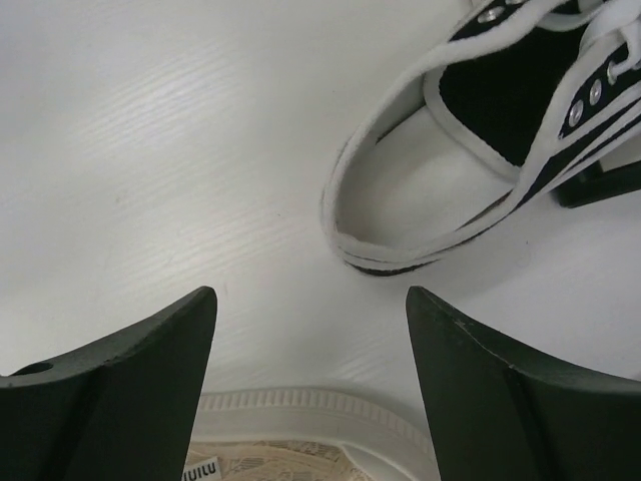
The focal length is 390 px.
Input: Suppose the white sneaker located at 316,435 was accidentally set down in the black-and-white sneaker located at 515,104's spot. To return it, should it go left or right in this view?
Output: left
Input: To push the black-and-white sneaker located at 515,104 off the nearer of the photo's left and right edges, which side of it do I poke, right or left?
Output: left
